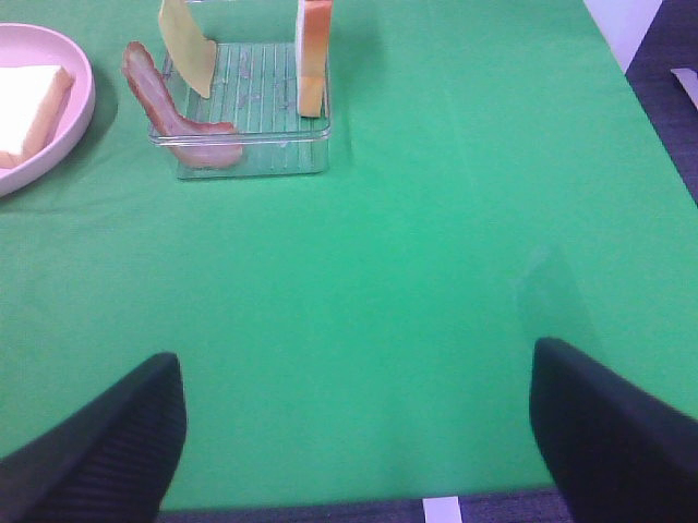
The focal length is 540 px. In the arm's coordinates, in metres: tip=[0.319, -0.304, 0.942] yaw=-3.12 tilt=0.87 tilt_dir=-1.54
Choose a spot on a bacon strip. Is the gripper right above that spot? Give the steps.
Bacon strip: pixel (146, 82)
Going straight down, the gripper lands at: (343, 481)
Gap right in the picture ≈ -0.140 m
Gap up in the picture ≈ 0.258 m
Picture right, in the arm's axes = (cos(yaw), sin(yaw)) = (cos(-3.12), sin(-3.12)) = (-1.000, -0.022)
Picture up, in the arm's axes = (-sin(yaw), cos(yaw)) = (0.022, -1.000)
Move = gap right × picture right + gap up × picture up = -0.140 × (-1.000, -0.022) + 0.258 × (0.022, -1.000) = (0.146, -0.255) m
New position = tip + move = (0.319, -0.304) + (0.146, -0.255) = (0.465, -0.559) m
Distance to move = √(0.146² + (-0.255)²) = 0.294 m
Lined up (within 0.02 m)? 0.294 ≥ 0.02, so no
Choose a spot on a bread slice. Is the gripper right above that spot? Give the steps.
Bread slice: pixel (313, 19)
Going straight down, the gripper lands at: (343, 481)
Gap right in the picture ≈ -0.023 m
Gap up in the picture ≈ 0.296 m
Picture right, in the arm's axes = (cos(yaw), sin(yaw)) = (cos(-3.12), sin(-3.12)) = (-1.000, -0.022)
Picture up, in the arm's axes = (-sin(yaw), cos(yaw)) = (0.022, -1.000)
Move = gap right × picture right + gap up × picture up = -0.023 × (-1.000, -0.022) + 0.296 × (0.022, -1.000) = (0.030, -0.295) m
New position = tip + move = (0.319, -0.304) + (0.030, -0.295) = (0.349, -0.599) m
Distance to move = √(0.030² + (-0.295)²) = 0.297 m
Lined up (within 0.02 m)? 0.297 ≥ 0.02, so no
